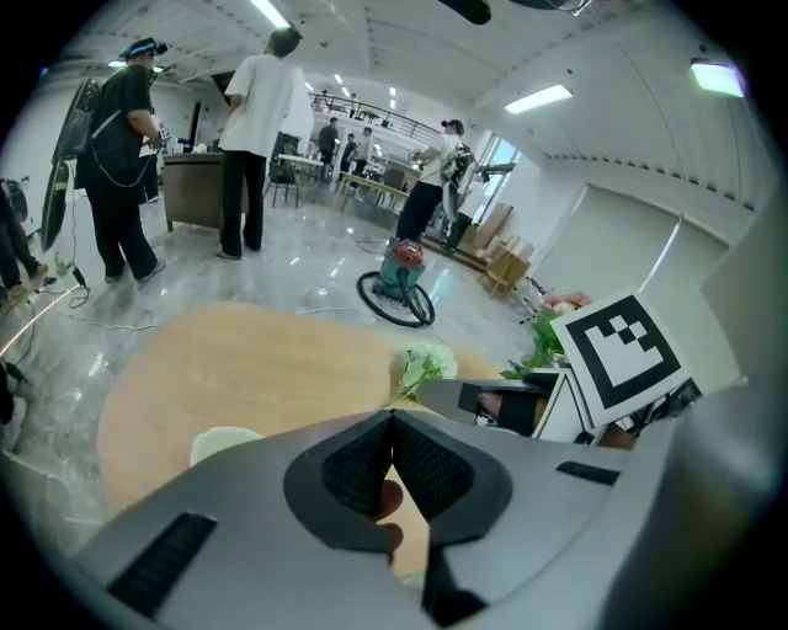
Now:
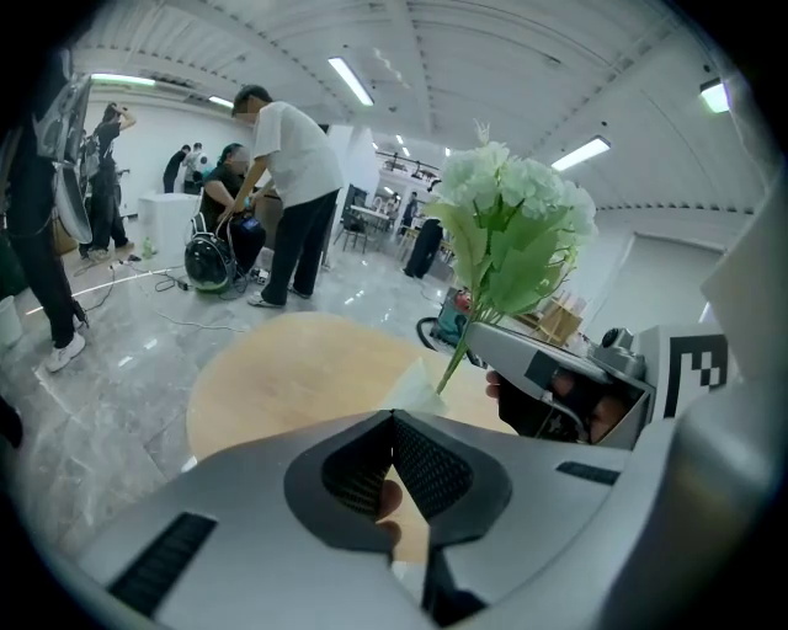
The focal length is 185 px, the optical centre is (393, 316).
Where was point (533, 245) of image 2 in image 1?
moved
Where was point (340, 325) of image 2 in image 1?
[231, 314]
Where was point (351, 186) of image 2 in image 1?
[280, 133]
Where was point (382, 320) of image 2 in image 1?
[318, 282]
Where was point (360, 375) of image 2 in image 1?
[249, 381]
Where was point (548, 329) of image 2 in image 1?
[496, 274]
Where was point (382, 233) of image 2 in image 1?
[317, 181]
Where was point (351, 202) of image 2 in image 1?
[279, 151]
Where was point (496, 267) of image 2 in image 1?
moved
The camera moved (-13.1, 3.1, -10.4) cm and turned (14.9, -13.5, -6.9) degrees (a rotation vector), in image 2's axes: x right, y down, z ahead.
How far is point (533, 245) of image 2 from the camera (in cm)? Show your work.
Match in image 1: it moved, so can't triangulate
Depth by eye ≈ 11.5 cm
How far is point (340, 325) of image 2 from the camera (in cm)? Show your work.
Match in image 1: (231, 314)
Lens distortion: too large to triangulate
Depth by eye ≈ 52.5 cm
